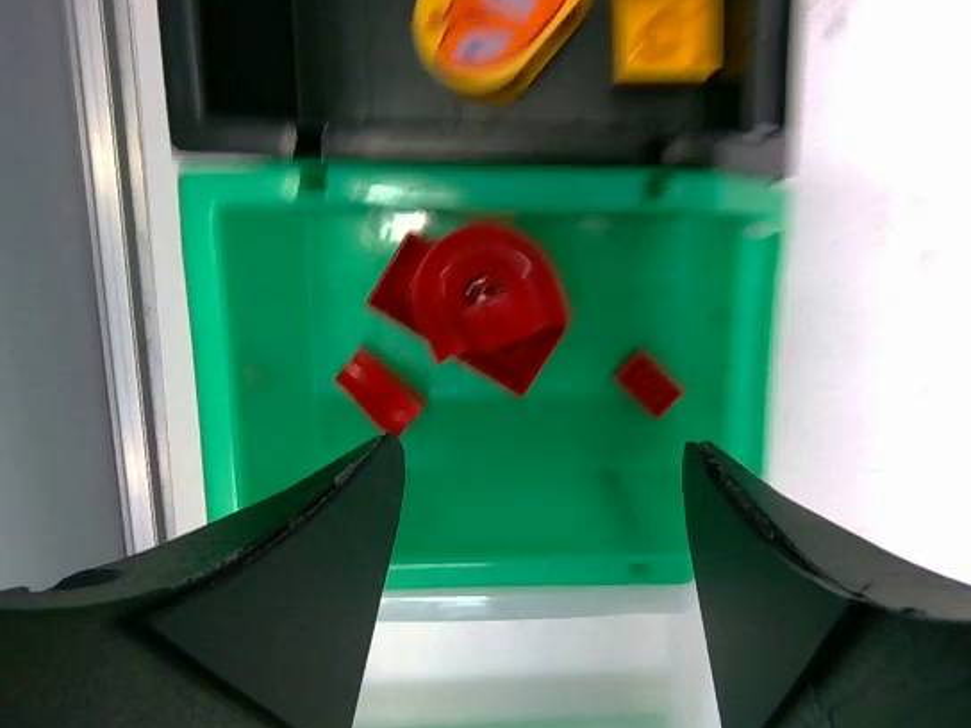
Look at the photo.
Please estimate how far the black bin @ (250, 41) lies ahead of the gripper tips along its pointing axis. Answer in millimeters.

115 millimeters

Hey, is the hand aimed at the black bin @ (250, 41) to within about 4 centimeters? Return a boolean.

False

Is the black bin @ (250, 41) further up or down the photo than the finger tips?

Up

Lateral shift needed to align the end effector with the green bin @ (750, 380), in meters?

0.067 meters right

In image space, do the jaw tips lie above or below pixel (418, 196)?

Below

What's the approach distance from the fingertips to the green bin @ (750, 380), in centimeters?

6.9 centimeters

